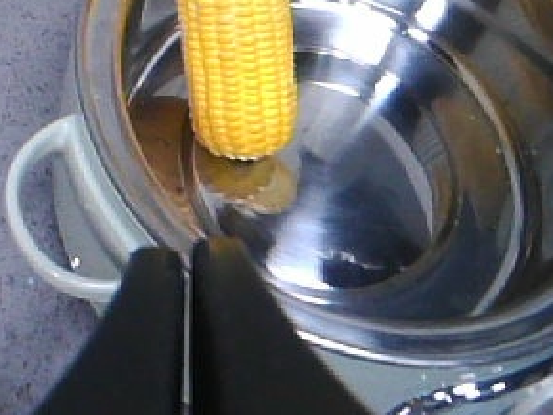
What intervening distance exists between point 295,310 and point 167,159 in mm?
127

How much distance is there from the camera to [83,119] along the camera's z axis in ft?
1.09

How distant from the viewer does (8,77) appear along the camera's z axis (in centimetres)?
47.7

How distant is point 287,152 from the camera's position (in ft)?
1.52

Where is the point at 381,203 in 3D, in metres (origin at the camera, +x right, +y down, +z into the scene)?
(0.051, -0.003, 0.474)

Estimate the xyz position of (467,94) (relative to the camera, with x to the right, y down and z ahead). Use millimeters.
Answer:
(93, -55, 468)

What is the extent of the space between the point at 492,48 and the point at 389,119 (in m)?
0.06

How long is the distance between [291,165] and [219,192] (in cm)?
4.3

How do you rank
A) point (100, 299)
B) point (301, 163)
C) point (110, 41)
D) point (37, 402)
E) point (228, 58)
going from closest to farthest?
point (100, 299) < point (110, 41) < point (228, 58) < point (37, 402) < point (301, 163)

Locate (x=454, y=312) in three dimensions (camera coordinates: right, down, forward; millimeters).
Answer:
(75, 43, 425)

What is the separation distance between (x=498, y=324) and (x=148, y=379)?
0.27 metres

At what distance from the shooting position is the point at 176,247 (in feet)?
1.04

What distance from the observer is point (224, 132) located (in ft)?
1.33

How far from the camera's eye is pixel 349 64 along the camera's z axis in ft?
1.57

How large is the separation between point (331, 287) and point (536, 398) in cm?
11.2

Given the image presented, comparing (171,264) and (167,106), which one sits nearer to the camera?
(171,264)

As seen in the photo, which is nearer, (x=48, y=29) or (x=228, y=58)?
(x=228, y=58)

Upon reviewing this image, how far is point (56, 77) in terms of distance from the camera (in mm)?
484

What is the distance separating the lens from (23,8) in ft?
1.63

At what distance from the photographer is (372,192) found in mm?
475

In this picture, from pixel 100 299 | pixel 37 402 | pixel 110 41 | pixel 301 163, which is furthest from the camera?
pixel 301 163

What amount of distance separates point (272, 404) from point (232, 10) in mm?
304

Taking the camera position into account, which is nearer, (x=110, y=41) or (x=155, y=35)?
(x=110, y=41)
